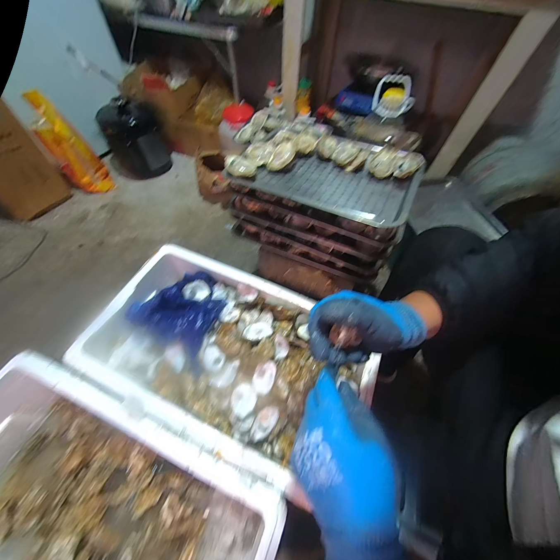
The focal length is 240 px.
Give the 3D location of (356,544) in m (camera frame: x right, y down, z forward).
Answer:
(0.060, 0.208, 0.185)

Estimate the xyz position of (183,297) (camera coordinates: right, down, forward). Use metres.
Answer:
(-0.261, 0.048, 0.639)

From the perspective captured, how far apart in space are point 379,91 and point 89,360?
1.240 m

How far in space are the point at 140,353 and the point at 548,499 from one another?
2.388 feet

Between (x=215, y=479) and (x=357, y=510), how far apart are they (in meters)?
0.355

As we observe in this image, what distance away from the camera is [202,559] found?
1.658 ft

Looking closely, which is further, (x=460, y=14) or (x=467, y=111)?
(x=467, y=111)

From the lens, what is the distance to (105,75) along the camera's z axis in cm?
114.0

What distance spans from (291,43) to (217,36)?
1.137 feet

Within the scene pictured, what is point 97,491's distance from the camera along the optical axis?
1.787 ft

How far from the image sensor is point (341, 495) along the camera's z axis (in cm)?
19.8

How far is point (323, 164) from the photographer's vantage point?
1.847ft

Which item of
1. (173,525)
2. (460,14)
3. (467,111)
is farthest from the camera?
(467,111)

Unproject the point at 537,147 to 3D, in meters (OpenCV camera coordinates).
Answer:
(1.358, -0.701, 1.241)

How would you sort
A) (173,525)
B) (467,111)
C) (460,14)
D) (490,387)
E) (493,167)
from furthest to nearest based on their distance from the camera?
(467,111) → (493,167) → (460,14) → (173,525) → (490,387)

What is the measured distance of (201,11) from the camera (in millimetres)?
1083

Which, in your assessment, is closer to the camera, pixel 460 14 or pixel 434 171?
pixel 460 14

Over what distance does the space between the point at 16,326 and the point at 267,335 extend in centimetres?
94.9

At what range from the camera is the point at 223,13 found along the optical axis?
106.6 cm

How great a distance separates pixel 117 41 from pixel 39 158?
791mm

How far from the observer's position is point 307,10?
109.8 cm

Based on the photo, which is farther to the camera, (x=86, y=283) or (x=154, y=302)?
(x=86, y=283)

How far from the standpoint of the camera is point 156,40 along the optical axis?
1375 millimetres
